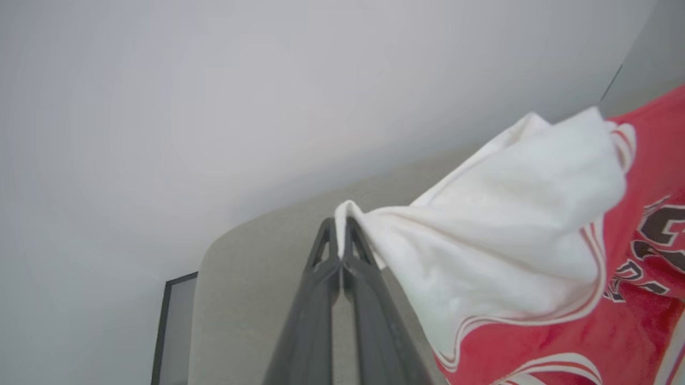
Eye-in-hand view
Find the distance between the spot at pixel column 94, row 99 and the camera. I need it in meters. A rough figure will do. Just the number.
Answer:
0.37
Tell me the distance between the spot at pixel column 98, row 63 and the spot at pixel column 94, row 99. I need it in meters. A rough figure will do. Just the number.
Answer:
0.06
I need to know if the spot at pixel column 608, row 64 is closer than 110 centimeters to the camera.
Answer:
yes
